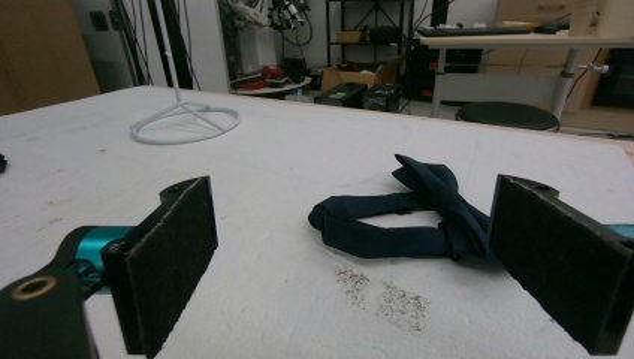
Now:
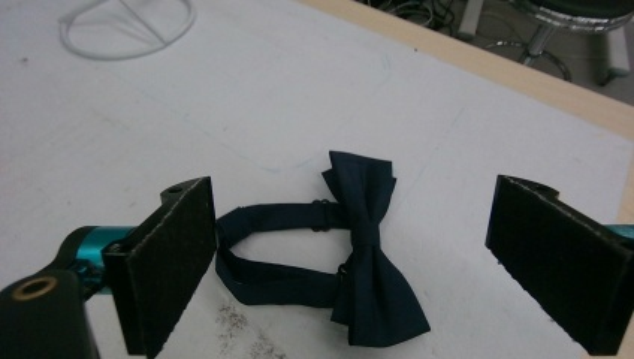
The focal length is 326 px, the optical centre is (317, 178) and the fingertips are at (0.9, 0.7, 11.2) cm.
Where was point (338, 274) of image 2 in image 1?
[440, 227]
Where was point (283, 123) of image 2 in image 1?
[339, 161]
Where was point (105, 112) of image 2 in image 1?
[181, 170]
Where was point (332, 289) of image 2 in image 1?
[441, 238]
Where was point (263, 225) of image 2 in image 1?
[355, 212]
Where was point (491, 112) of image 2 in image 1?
[501, 141]
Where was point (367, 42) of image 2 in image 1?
[383, 119]
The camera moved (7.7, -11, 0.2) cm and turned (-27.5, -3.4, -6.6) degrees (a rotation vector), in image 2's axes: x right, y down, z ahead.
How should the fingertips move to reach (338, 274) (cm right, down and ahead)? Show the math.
Same point in image 1: (440, 227)
Lens distortion: small
With the camera's turn undone = (440, 227) rotated by (27.5, 3.4, 6.6) degrees = (470, 82)
Parallax in y = 82 − 274 = -192 px
Pixels from centre = 82 − 178 = -96 px
Depth = (focal length × move down − pixels from centre × move ahead) ÷ parallax = (326 × (-11) − (-96) × 0.2) ÷ (-192) = (-3586 − (-19.2)) ÷ (-192) = -3566.8 ÷ (-192) = 18.6 cm
Right of the camera = (x − centre x) × depth ÷ focal length = (338 − 317) × 18.6 ÷ 326 = 1.2 cm
Down from the camera = (y − centre y) × depth ÷ focal length = (274 − 178) × 18.6 ÷ 326 = 5.5 cm
From the fingertips = (right, down, depth) − fingertips = (1.2, 5.5, 18.6) − (0.9, 0.7, 11.2) = (0.3, 4.8, 7.4) cm
If I closed now, would that point be between the fingertips? no
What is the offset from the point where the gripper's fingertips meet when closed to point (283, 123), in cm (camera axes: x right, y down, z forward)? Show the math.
Same point in image 1: (339, 161)
Lens distortion: small
With the camera's turn undone = (339, 161) rotated by (27.5, 3.4, 6.6) degrees = (376, -10)
Parallax in y = -10 − 123 = -133 px
Pixels from centre = -10 − 178 = -188 px
Depth = (focal length × move down − pixels from centre × move ahead) ÷ parallax = (326 × (-11) − (-188) × 0.2) ÷ (-133) = (-3586 − (-37.6)) ÷ (-133) = -3548.4 ÷ (-133) = 26.7 cm
Right of the camera = (x − centre x) × depth ÷ focal length = (283 − 317) × 26.7 ÷ 326 = -2.8 cm
Down from the camera = (y − centre y) × depth ÷ focal length = (123 − 178) × 26.7 ÷ 326 = -4.5 cm
From the fingertips = (right, down, depth) − fingertips = (-2.8, -4.5, 26.7) − (0.9, 0.7, 11.2) = (-3.7, -5.2, 15.5) cm
If I closed now, would that point be between the fingertips? no
